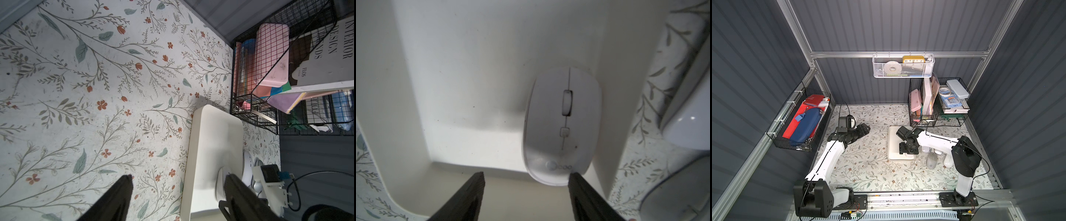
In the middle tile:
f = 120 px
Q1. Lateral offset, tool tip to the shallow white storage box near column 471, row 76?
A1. Estimate: 5.2 centimetres to the left.

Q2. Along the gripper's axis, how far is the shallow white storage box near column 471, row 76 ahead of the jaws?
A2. 4.6 centimetres more.

